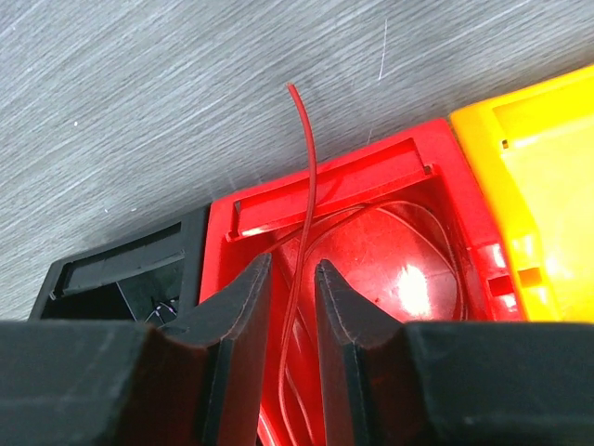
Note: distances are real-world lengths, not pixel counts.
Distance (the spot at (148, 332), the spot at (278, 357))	155 mm
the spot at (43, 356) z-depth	33 mm
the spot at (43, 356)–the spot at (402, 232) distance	186 mm
